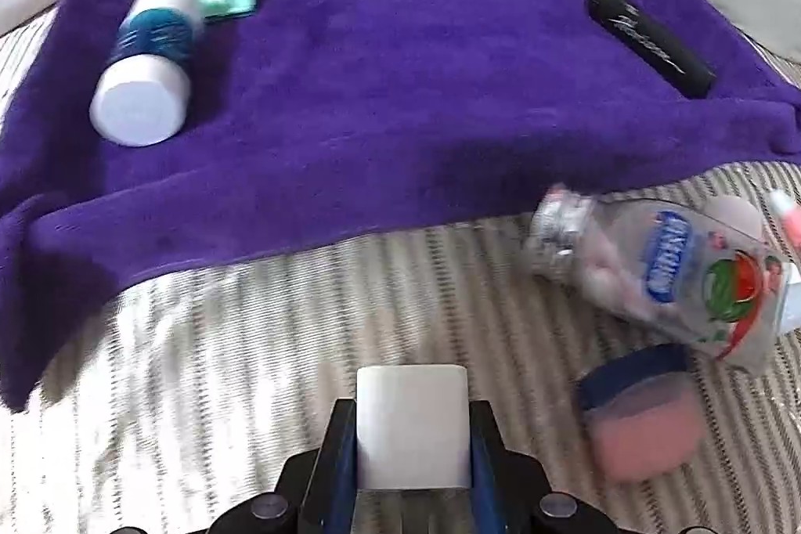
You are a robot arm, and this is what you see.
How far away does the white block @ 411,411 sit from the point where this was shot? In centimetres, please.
approximately 10 centimetres
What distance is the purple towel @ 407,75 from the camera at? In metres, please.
approximately 0.19 metres
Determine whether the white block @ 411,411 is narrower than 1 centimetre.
nope
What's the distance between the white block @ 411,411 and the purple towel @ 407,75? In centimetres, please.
approximately 14 centimetres
